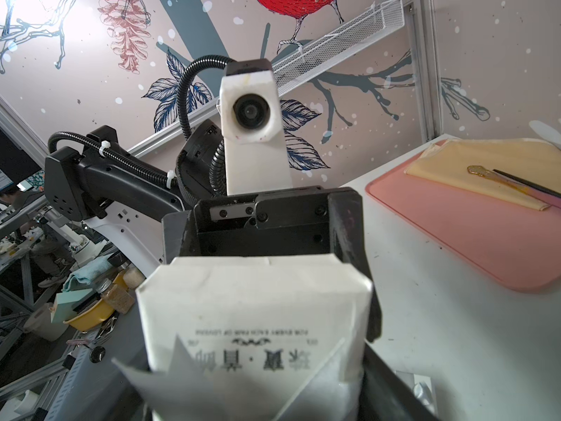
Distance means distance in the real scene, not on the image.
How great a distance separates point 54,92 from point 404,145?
1.00 metres

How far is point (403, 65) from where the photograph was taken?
68.6 cm

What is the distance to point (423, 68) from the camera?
680 mm

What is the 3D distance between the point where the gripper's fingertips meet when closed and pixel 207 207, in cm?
10.3

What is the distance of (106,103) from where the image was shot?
1.872 ft

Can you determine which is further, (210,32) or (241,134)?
(210,32)

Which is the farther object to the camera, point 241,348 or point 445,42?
point 445,42

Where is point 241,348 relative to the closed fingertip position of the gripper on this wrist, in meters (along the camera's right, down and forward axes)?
(-0.002, -0.013, -0.029)

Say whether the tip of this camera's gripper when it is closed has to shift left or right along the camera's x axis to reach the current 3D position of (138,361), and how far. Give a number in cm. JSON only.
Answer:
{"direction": "left", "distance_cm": 3.6}

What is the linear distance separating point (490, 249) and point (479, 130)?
0.36 meters

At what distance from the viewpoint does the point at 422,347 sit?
36.8cm

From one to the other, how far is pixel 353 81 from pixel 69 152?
26.58 inches

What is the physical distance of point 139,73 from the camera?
0.56m

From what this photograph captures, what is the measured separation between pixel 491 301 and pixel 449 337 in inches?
3.18

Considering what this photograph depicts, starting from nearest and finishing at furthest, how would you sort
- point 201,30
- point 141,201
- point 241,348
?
point 241,348 → point 141,201 → point 201,30

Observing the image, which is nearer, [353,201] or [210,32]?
[353,201]

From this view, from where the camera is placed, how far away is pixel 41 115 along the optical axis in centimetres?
54.7

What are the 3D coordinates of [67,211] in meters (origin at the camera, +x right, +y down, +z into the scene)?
(-0.310, 0.001, 0.312)

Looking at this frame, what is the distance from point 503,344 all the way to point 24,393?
1090mm

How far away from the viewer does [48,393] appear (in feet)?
1.90

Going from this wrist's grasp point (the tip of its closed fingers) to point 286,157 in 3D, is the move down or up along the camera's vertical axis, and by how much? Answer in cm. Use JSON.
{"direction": "up", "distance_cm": 8.4}

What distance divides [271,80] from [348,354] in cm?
11.8

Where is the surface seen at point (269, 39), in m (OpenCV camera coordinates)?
(-0.032, -0.400, 0.591)

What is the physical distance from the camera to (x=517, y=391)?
304 mm

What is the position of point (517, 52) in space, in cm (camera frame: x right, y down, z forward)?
(44.9, -28.3, 50.1)

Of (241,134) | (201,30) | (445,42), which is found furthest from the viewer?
(445,42)

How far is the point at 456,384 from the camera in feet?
1.07
